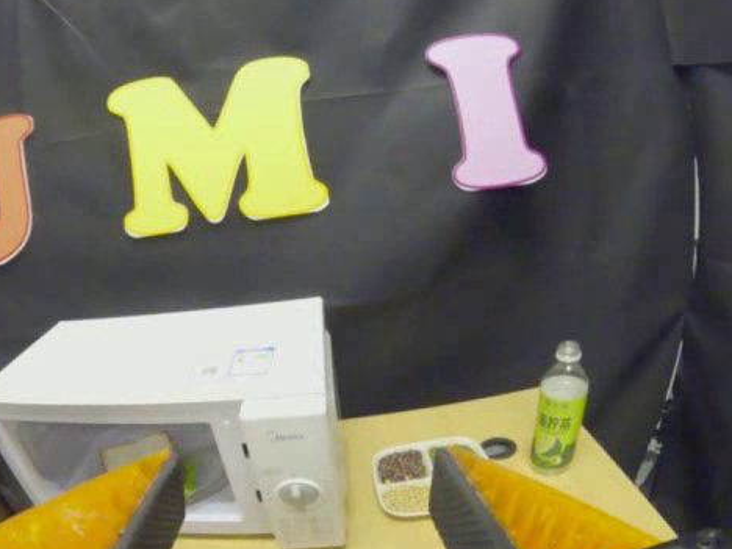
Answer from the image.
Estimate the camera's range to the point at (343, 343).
about 907 mm

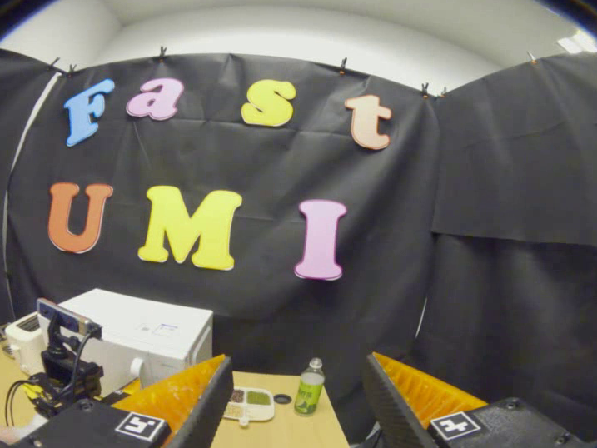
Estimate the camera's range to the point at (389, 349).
about 950 mm

